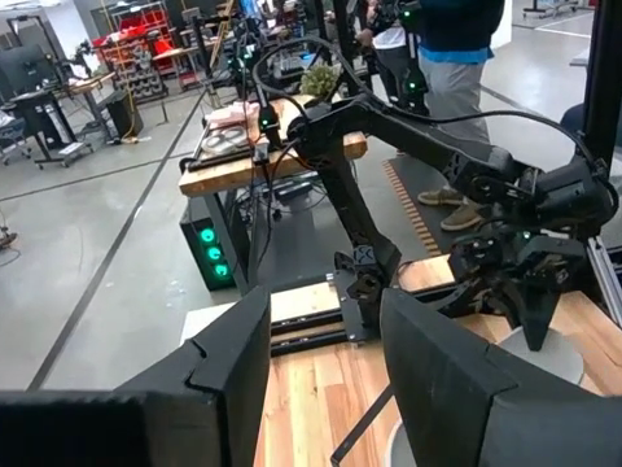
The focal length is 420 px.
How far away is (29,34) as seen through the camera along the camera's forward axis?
17.650 ft

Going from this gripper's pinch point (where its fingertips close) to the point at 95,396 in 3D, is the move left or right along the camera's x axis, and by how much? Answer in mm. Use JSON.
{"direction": "left", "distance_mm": 24}

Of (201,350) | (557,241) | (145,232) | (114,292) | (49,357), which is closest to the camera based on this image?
(201,350)

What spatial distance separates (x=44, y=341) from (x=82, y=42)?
15.558ft

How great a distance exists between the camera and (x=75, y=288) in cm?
294.1

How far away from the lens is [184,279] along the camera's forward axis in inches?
107.75

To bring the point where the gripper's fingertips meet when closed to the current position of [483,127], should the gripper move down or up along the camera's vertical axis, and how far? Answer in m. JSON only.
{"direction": "up", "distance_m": 0.570}

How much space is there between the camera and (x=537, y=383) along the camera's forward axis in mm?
61

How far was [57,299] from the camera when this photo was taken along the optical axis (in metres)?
2.873

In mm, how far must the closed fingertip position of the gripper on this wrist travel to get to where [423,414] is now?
36

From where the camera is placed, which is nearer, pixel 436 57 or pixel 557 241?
pixel 557 241

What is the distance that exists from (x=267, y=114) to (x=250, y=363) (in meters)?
1.890

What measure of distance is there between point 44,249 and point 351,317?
371.6 centimetres

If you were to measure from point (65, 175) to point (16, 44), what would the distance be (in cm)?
185.3

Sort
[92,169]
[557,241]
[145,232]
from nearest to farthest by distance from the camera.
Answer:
[557,241]
[145,232]
[92,169]

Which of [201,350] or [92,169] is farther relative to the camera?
[92,169]

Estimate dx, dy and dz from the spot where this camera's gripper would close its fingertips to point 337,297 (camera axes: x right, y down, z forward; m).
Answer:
(0.048, 0.114, 0.768)

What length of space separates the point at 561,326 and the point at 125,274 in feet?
9.431

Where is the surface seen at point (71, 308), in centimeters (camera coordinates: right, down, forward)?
(-160.5, 50.0, 273.8)

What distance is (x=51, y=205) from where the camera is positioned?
14.898 ft

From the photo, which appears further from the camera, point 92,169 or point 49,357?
point 92,169

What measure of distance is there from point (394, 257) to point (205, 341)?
2.286ft

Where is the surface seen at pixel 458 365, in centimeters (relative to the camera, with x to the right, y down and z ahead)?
(2.3, 2.1, 6.7)

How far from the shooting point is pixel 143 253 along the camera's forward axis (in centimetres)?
318.6

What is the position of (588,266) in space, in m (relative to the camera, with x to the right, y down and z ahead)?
(0.476, 0.057, 0.731)

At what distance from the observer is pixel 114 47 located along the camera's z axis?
5589mm

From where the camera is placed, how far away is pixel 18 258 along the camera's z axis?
140.25 inches
